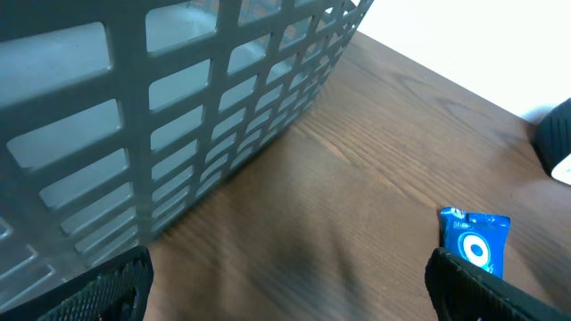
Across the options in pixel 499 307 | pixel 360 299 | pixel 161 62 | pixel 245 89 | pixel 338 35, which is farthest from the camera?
pixel 360 299

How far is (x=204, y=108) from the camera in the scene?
124 millimetres

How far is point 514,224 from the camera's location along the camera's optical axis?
0.347m

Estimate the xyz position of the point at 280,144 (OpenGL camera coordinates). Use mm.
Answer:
(-8, 18, -316)

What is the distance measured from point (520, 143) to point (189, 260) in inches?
21.06

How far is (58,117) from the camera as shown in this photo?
6.9cm

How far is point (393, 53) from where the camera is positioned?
1.790ft

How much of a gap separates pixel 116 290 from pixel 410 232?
27.9cm

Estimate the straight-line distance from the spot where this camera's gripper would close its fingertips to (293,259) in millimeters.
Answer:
155

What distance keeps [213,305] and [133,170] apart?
13.6 centimetres

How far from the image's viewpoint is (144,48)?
7.7 cm

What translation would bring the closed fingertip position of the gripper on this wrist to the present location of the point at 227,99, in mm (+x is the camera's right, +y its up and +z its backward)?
(-30, 66, -56)

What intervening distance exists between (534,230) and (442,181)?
12.6 cm

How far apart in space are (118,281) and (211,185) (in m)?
0.152

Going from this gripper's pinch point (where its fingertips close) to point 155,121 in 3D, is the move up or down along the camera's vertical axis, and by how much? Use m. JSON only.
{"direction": "up", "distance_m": 0.047}

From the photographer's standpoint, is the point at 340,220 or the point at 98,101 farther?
the point at 340,220

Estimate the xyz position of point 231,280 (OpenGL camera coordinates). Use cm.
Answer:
(-4.2, -9.0, -21.8)

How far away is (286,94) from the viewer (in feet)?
0.679

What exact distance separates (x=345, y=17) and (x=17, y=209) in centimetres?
19.8

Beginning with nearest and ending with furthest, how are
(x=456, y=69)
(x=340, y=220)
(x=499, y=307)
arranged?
(x=499, y=307)
(x=340, y=220)
(x=456, y=69)

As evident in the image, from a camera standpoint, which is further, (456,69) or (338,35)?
(456,69)

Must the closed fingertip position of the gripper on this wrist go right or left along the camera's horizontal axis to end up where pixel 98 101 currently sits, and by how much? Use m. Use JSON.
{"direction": "left", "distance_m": 0.049}

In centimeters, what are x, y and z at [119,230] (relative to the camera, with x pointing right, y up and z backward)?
(-8.3, -3.4, -14.2)

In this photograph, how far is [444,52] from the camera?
0.525m

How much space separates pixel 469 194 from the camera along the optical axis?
0.356m

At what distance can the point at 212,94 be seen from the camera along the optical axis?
12.0cm

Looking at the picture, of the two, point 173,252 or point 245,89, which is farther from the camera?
point 173,252
